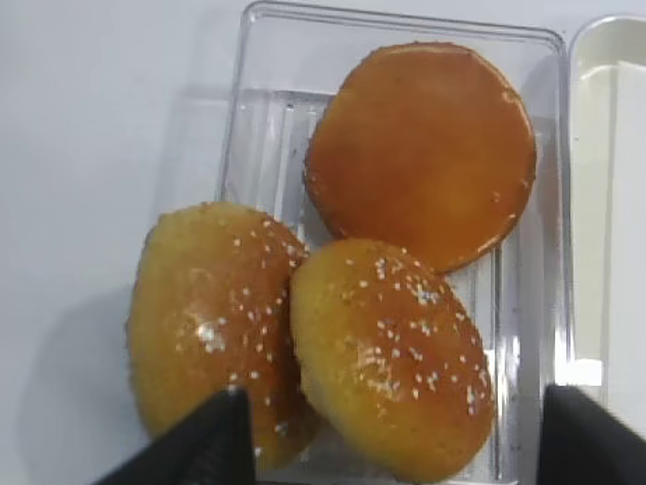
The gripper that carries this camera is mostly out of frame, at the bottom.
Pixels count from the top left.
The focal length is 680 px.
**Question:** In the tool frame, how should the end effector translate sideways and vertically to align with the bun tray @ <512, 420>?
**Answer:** To center the bun tray @ <512, 420> on the tool axis, the gripper moves 5.0 centimeters to the right and 7.6 centimeters down.

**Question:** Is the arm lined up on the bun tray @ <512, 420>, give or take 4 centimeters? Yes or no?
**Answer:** no

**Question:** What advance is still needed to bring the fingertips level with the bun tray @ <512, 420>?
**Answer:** Along where the gripper points, the separation between its tips and the bun tray @ <512, 420> is 13.9 centimeters.

